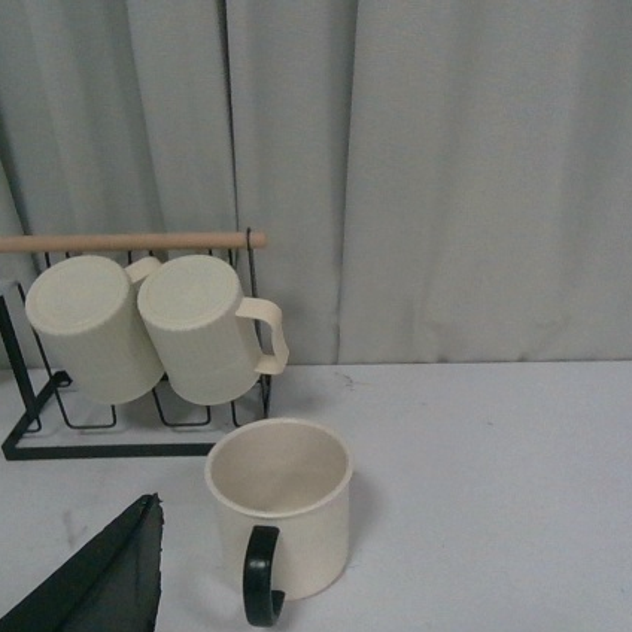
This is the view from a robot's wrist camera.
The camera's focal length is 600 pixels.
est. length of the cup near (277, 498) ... 12cm
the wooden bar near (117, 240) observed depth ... 48cm
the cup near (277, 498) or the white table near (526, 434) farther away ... The white table
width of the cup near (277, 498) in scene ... 8cm
